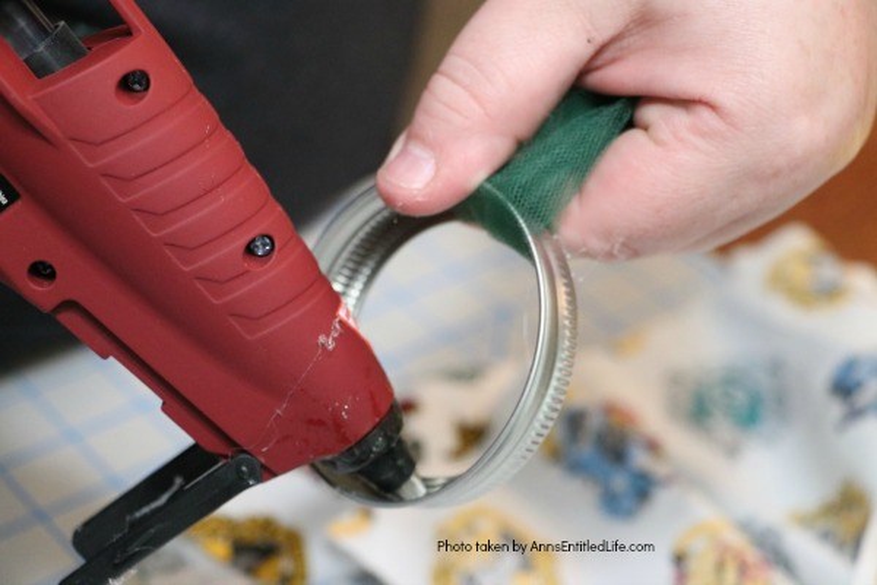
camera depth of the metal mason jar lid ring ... 36.6 cm
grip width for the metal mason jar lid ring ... 6.8 cm
